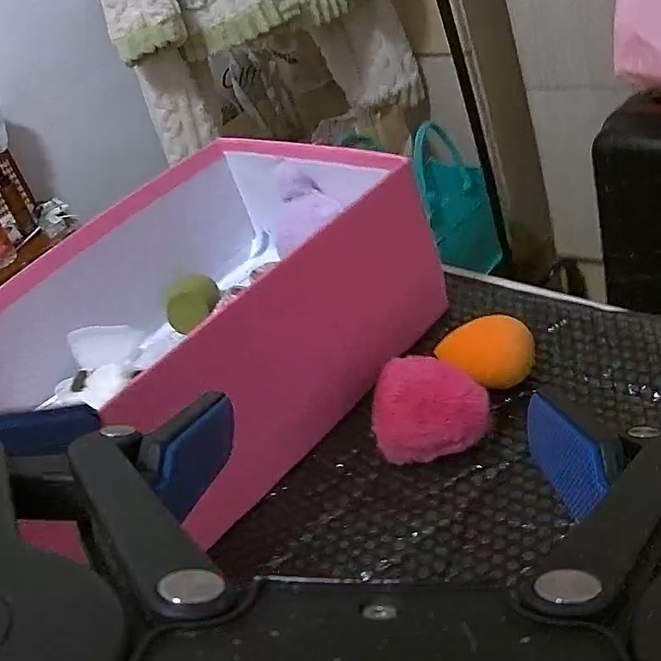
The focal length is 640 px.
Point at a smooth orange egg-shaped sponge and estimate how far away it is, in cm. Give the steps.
Position in the image: (486, 349)
Edge pixels: (458, 325), (531, 372)
Size in the image = sqrt((531 - 458)**2 + (372 - 325)**2) = 87 px
Physical size ~ 4.7 cm
Distance = focal length * physical size / size in the image = 640 * 4.7 / 87 = 34.6 cm
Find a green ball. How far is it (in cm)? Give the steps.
Position in the image: (191, 300)
Edge pixels: (167, 323), (211, 278)
Size in the image = sqrt((211 - 167)**2 + (323 - 278)**2) = 63 px
Physical size ~ 4.7 cm
Distance = focal length * physical size / size in the image = 640 * 4.7 / 63 = 47.7 cm
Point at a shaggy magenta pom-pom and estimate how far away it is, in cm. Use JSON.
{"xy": [431, 409], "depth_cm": 30.2}
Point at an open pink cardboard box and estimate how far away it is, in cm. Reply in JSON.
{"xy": [303, 317], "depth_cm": 31.8}
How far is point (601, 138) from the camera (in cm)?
85.9
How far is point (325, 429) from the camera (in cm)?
34.8
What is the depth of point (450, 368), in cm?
31.8
